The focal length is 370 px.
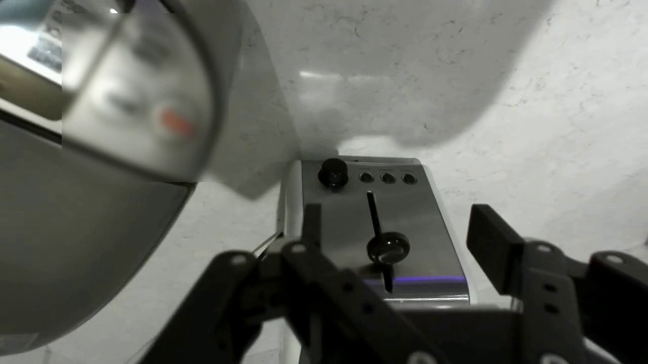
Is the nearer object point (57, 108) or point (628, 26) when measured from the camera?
point (57, 108)

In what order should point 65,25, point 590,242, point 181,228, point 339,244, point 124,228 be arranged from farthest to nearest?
1. point 590,242
2. point 181,228
3. point 339,244
4. point 124,228
5. point 65,25

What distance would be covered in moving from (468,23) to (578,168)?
0.257 metres

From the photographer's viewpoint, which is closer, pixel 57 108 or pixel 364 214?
pixel 57 108

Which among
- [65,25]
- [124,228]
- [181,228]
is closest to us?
[65,25]

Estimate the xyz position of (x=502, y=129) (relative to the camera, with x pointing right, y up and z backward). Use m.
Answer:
(0.190, 0.058, -0.401)

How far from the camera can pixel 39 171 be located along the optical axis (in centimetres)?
15.1

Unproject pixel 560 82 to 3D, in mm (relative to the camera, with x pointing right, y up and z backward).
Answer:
(230, 100, -365)

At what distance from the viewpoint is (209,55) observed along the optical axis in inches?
6.84

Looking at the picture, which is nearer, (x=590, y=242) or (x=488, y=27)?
(x=488, y=27)

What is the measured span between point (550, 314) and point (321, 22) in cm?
28.2

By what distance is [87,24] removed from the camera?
0.458 feet

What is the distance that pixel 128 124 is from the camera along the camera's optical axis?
0.155 metres

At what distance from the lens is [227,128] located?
1.227 ft

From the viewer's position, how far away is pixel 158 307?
0.605 metres

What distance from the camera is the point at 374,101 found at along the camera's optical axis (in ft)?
1.196

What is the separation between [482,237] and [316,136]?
26.0 cm

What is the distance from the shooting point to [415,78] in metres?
0.350

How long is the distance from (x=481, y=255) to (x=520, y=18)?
0.259 meters

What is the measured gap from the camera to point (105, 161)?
0.159m

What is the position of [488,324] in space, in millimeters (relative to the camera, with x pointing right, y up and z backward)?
(39, -34, -90)

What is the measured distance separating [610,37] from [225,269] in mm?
397

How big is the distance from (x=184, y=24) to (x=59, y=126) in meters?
0.064
